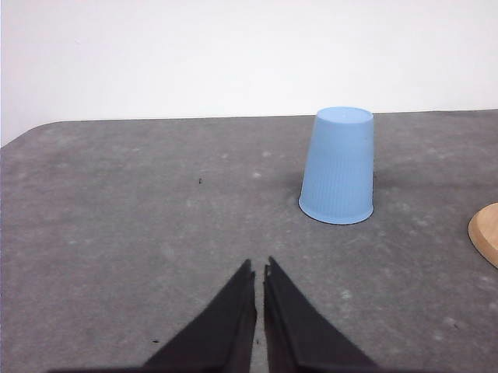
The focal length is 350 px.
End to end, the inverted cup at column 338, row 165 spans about 0.126 metres.
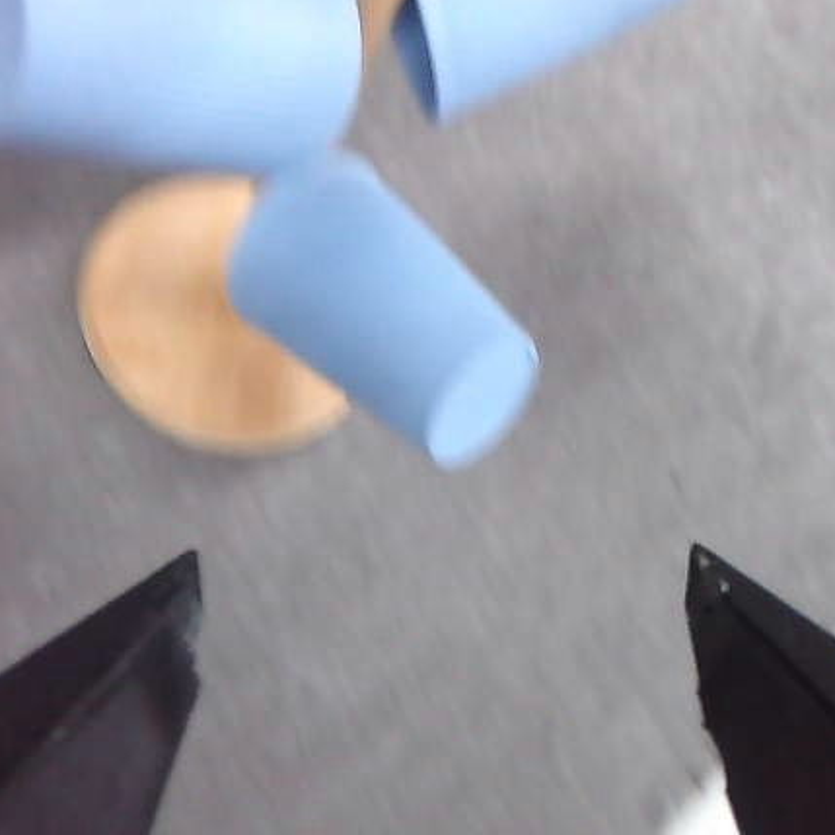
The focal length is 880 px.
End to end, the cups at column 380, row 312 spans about 0.130 metres.
